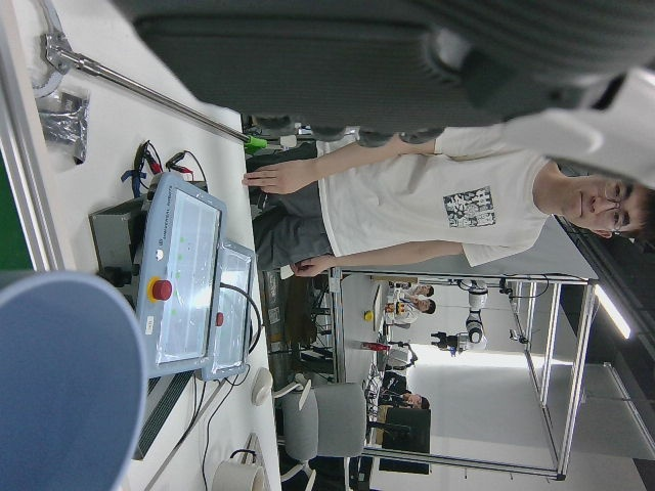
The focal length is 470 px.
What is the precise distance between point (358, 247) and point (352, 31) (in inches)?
49.01

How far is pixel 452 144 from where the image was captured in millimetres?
1132

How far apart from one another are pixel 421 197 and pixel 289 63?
1127 mm

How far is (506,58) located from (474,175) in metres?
1.118

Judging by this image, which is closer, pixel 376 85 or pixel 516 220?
pixel 376 85

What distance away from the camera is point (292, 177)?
1092 mm

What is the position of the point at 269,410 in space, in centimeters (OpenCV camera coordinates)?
(-16.8, 47.2, 133.3)

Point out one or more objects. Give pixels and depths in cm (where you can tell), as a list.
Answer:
- person [410,206]: 120.3 cm
- cup [62,389]

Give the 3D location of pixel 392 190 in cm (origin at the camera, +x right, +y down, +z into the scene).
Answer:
(16.1, -13.5, 120.6)

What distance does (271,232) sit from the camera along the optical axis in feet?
4.436

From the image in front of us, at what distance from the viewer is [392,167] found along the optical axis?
46.85 inches

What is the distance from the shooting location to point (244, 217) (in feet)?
3.711

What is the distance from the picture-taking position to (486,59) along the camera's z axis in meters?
0.080

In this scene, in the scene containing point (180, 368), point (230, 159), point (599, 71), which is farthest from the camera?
point (230, 159)

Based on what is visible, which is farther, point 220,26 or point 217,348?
point 217,348

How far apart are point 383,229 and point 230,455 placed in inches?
26.13

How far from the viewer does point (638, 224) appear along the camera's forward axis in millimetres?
1028

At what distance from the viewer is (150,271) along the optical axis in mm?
673
